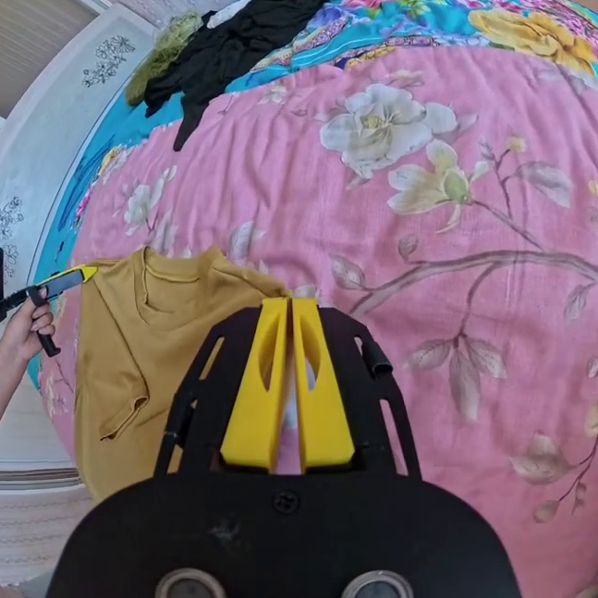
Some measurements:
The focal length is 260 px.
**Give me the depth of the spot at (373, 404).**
I'd estimate 0.071m.

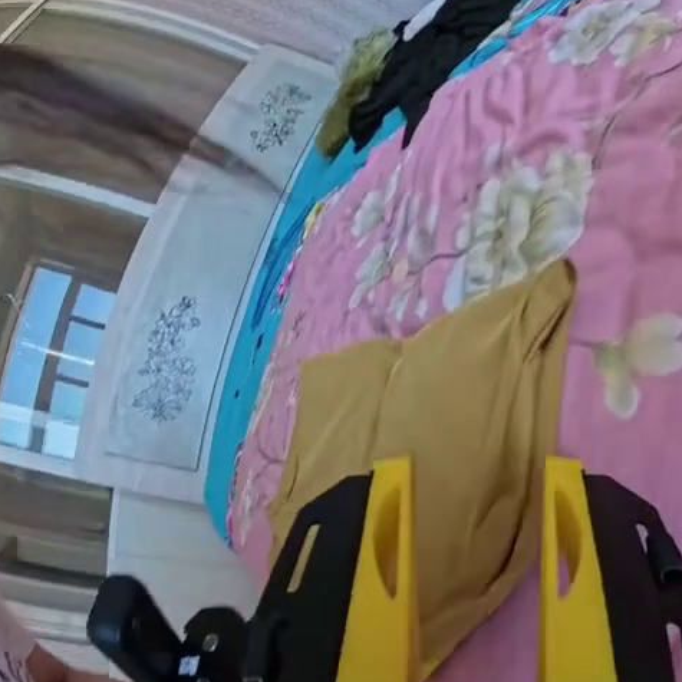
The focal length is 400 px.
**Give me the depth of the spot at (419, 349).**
I'd estimate 0.317m.

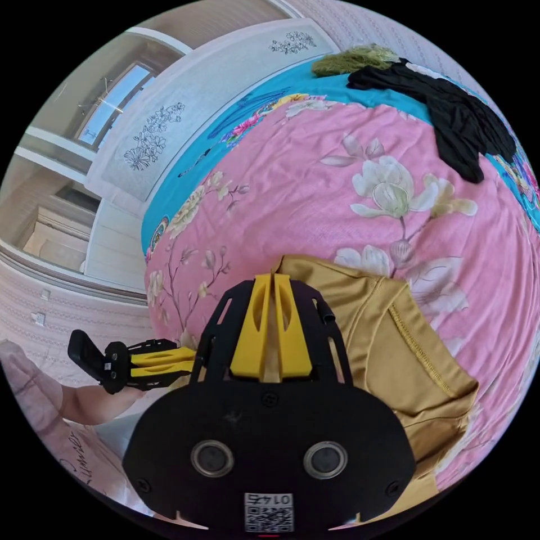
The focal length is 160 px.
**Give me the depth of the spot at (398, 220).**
I'd estimate 0.126m.

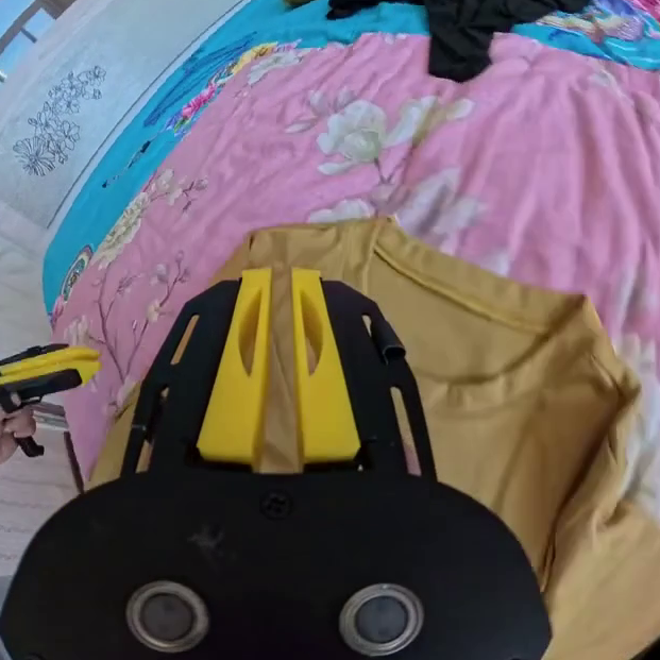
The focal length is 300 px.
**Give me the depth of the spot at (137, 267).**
I'd estimate 0.353m.

